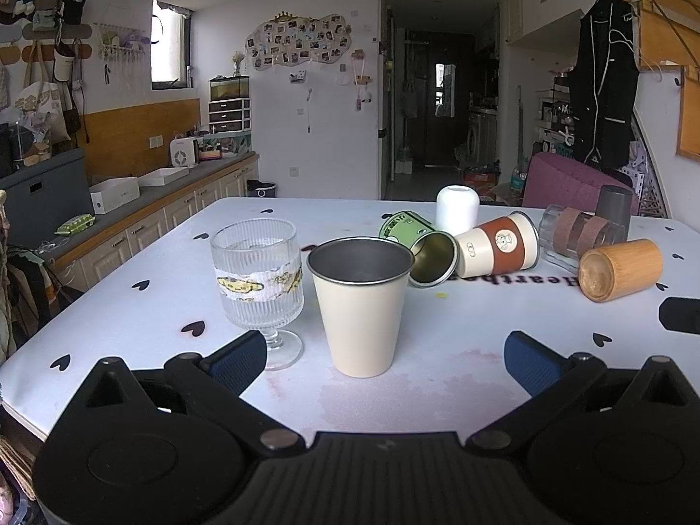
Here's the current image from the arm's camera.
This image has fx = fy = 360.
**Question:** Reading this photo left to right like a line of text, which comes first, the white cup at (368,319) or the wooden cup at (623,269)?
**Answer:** the white cup

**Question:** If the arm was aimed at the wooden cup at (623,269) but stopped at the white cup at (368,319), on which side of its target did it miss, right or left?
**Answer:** left

